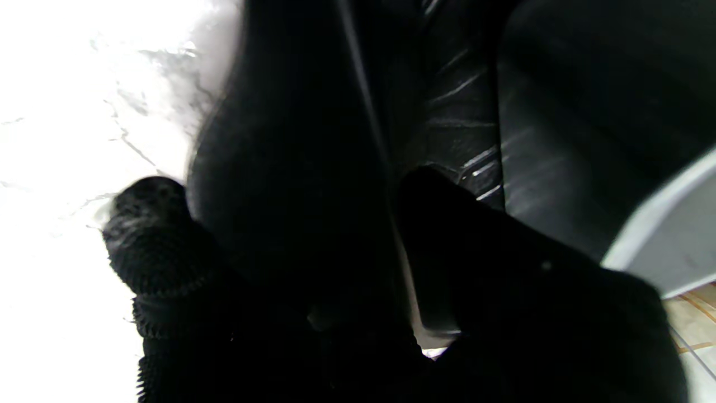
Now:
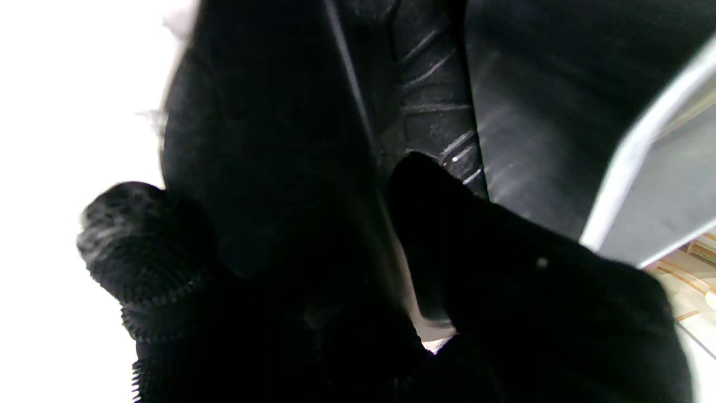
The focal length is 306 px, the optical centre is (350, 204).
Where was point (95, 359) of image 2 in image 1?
[98, 315]
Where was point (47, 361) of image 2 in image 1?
[50, 311]
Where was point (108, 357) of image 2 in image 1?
[111, 314]
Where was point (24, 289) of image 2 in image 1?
[29, 235]
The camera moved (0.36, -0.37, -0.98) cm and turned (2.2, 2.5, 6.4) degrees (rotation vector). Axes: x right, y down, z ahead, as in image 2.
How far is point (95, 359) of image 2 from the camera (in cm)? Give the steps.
Match in image 1: (98, 315)
Lens distortion: small
Without the rotation = (98, 315) rotated by (-2.2, -2.5, -6.4) degrees = (86, 363)
Disparity in x = 86 - 95 = -9 px, too small to triangulate
Estimated depth ≈ 17.1 cm
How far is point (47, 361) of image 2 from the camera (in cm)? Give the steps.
Match in image 1: (50, 311)
Lens distortion: too large to triangulate
Estimated depth ≈ 15.7 cm
